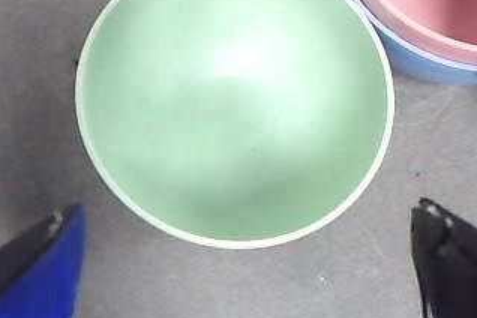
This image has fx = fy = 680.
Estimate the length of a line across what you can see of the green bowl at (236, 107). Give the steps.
Actual size ~ 14.8 cm
Opposite edges: (77, 98), (392, 98)
Apparent size = 392 - 77 = 315 px
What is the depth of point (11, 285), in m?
0.098
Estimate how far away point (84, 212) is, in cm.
37.2
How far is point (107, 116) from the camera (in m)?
0.340
